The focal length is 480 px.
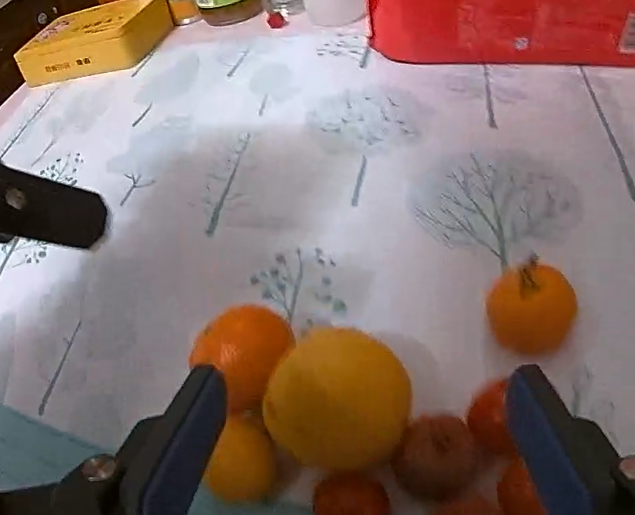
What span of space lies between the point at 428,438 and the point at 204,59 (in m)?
0.393

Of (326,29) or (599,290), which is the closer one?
(599,290)

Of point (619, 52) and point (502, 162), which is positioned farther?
point (619, 52)

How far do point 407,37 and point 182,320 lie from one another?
261 millimetres

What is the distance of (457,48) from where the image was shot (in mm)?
333

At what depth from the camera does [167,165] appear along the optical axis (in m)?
0.321

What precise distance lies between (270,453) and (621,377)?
6.01 inches

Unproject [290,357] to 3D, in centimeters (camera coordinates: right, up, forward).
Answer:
(-0.9, -3.4, 16.3)

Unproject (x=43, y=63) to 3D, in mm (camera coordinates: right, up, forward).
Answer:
(-324, 219, 459)

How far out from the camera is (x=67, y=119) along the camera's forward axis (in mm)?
403

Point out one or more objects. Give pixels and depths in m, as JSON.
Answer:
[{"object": "smaller orange", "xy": [239, 461], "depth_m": 0.163}, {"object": "desk", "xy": [285, 174], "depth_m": 0.293}, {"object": "big yellow lemon", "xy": [336, 397], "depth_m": 0.152}]

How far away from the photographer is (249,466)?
16.2 centimetres

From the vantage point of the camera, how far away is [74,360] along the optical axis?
9.13 inches

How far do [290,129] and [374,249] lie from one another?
12.4 cm

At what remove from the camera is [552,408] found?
9.1 centimetres

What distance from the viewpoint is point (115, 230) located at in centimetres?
28.9

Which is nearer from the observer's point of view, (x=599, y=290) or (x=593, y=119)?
(x=599, y=290)

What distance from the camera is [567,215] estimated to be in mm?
238
